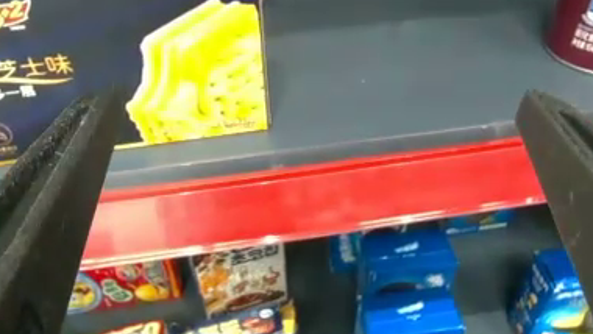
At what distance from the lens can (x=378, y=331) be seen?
50.3 centimetres

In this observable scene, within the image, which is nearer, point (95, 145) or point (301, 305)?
point (95, 145)

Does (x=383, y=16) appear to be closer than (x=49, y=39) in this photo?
No

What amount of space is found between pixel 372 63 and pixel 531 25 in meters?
0.12

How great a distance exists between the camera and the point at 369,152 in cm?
28.0

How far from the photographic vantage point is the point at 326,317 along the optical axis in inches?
25.41

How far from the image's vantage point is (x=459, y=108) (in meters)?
0.30

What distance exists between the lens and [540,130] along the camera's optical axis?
116mm

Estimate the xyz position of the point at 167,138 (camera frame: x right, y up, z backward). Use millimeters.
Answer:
(-70, 16, -277)

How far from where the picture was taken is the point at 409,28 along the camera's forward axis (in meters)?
0.36

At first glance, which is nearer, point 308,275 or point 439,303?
point 439,303

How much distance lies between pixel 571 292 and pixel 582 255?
0.52m

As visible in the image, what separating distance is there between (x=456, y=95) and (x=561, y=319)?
0.39 m

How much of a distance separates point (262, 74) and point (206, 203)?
0.239 feet

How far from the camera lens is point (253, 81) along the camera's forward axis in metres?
0.26

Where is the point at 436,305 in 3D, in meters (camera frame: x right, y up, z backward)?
(0.135, -0.134, -0.517)

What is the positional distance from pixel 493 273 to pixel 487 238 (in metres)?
0.05

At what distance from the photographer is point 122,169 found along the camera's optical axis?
0.27m

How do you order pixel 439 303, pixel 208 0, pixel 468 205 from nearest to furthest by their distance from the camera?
1. pixel 208 0
2. pixel 468 205
3. pixel 439 303

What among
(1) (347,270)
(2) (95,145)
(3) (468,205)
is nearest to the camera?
(2) (95,145)

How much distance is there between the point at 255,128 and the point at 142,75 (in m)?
0.07

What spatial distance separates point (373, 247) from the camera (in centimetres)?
57.0

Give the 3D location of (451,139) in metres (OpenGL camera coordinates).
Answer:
(0.084, 0.015, -0.283)
